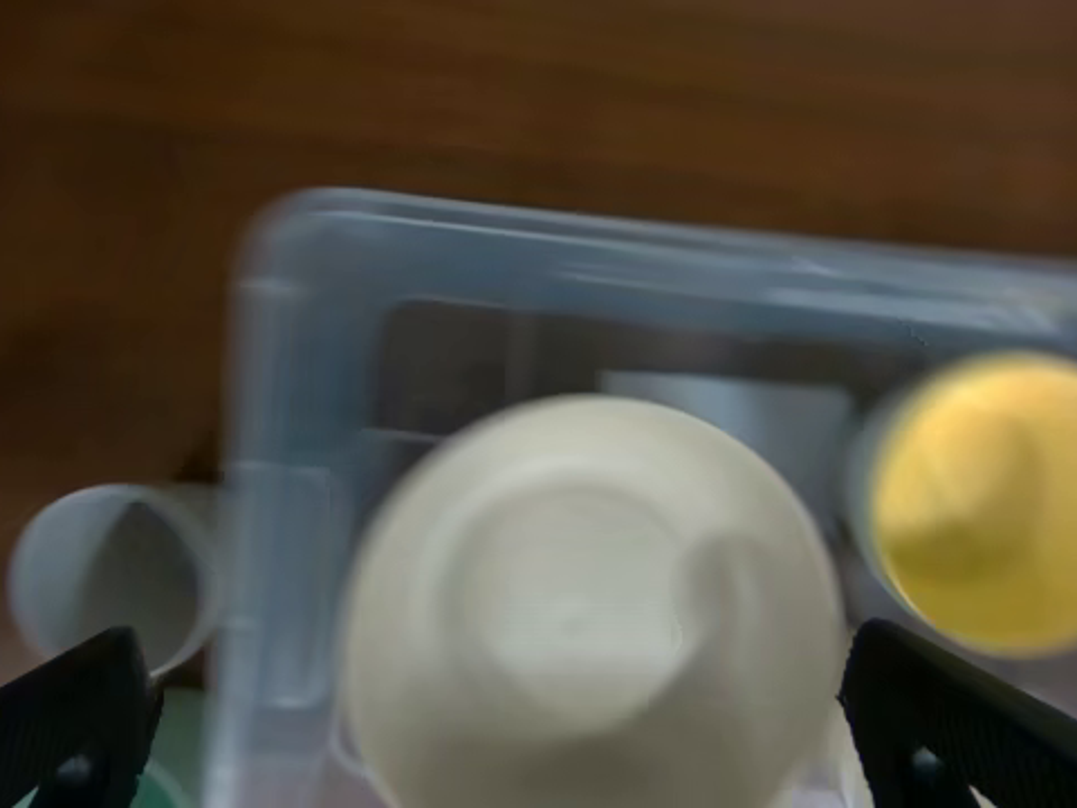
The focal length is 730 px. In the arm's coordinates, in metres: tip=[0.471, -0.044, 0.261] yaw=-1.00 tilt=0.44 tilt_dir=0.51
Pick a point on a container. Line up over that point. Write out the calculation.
Container: pixel (431, 310)
Spot straight below the gripper: (488, 477)
Offset right in the image ~ -0.029 m
Offset up in the image ~ 0.077 m
Image right, in the arm's axes = (cos(yaw), sin(yaw)) = (cos(-1.00), sin(-1.00)) = (0.540, -0.841)
Image up, in the arm's axes = (-sin(yaw), cos(yaw)) = (0.841, 0.540)
Move = offset right * image right + offset up * image up = -0.029 * (0.540, -0.841) + 0.077 * (0.841, 0.540) = (0.049, 0.066) m
New position = tip + move = (0.471, -0.044) + (0.049, 0.066) = (0.520, 0.022) m
Distance to move = sqrt(0.049**2 + 0.066**2) = 0.082 m
Already lined up (within 0.02 m)? 0.082 >= 0.02, so no
